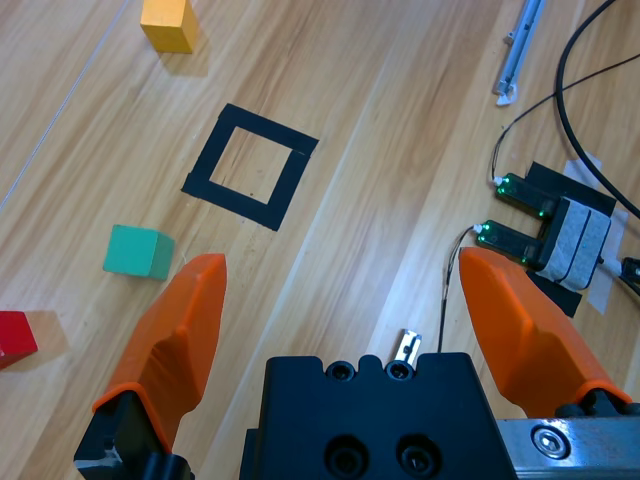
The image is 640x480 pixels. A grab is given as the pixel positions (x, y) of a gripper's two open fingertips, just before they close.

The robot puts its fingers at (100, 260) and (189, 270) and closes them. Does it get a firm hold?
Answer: Yes

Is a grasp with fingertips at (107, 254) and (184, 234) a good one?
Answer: Yes

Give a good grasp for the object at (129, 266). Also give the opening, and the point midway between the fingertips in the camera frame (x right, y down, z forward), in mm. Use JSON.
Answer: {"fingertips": [[104, 251], [188, 259]], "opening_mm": 79, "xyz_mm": [-158, 11, 360]}

